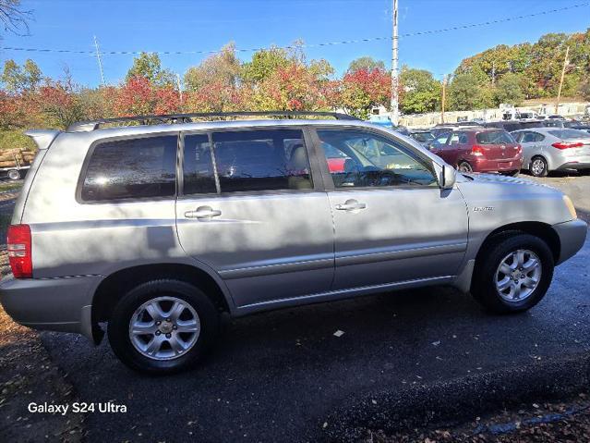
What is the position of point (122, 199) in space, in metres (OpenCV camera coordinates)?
(-1.19, -0.15, 2.63)

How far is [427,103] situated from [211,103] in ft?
214

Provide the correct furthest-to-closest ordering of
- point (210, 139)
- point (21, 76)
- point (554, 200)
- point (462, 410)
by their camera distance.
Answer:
point (21, 76) > point (554, 200) > point (210, 139) > point (462, 410)

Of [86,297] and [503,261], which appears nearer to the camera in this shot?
[86,297]

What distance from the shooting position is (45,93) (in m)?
23.7

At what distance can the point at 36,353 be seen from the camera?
3251 millimetres

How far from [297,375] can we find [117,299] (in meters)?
1.43

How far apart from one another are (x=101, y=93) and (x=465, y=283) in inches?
1264

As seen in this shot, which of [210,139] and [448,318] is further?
[448,318]

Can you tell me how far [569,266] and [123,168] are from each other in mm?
4985

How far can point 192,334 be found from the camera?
289cm

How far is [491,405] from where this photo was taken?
240cm

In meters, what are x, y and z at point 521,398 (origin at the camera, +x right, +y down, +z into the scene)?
(1.45, 1.13, 2.45)

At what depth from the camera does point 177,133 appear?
9.25 feet

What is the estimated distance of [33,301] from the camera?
251cm

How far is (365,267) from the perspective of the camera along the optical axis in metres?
3.04

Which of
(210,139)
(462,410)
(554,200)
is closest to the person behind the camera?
(462,410)

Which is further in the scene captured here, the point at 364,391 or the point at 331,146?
the point at 331,146

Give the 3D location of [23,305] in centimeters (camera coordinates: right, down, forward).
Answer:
(-178, 55, 252)

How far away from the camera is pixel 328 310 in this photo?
12.4 feet

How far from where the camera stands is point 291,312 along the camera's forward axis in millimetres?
3783

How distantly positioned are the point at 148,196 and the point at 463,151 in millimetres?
10747

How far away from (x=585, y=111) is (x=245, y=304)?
6910 cm
